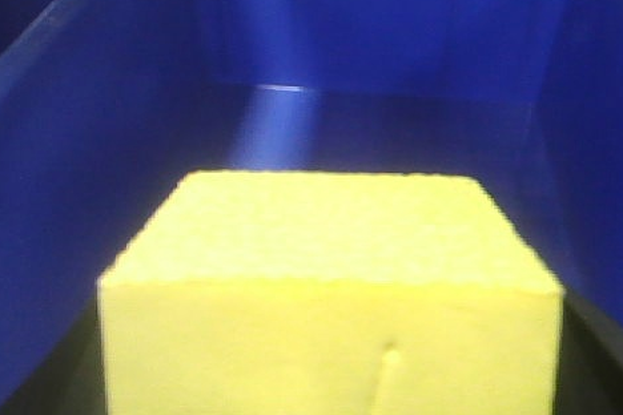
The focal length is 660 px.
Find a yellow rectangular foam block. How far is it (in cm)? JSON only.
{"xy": [318, 331], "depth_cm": 7.7}
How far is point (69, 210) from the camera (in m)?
0.379
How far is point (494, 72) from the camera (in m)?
0.599
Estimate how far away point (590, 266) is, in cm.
42.6
